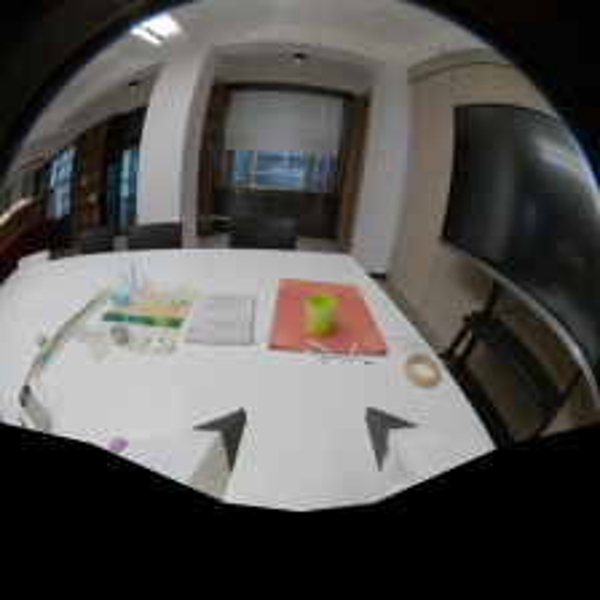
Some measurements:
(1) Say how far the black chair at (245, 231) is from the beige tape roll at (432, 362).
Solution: distance from the black chair at (245, 231) to the beige tape roll at (432, 362) is roughly 1485 mm
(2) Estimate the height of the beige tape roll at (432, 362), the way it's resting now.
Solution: In this pose, the height of the beige tape roll at (432, 362) is 21 mm.
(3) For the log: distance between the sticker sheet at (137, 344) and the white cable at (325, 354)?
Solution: The 3D distance between the sticker sheet at (137, 344) and the white cable at (325, 354) comes to 470 mm.
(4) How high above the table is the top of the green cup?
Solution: Measured up from the table, the highest point of the green cup is at 100 mm.
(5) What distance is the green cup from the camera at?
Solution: In camera coordinates, the green cup has a depth of 534 mm.
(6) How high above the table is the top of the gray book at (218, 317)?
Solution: Measured up from the table, the highest point of the gray book at (218, 317) is at 19 mm.
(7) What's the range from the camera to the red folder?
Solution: The camera is separated from the red folder by 640 mm.
